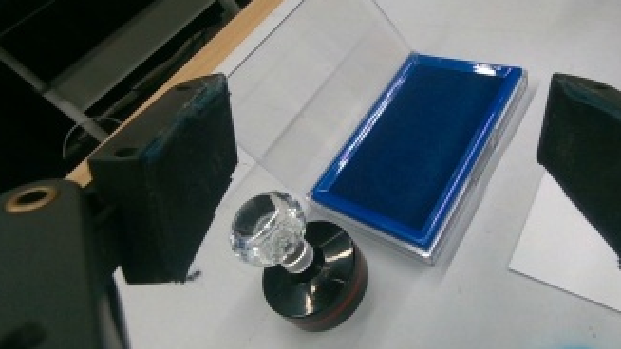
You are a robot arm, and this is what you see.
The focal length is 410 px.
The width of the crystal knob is 0.031 m.
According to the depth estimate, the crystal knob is 0.170 m from the camera.
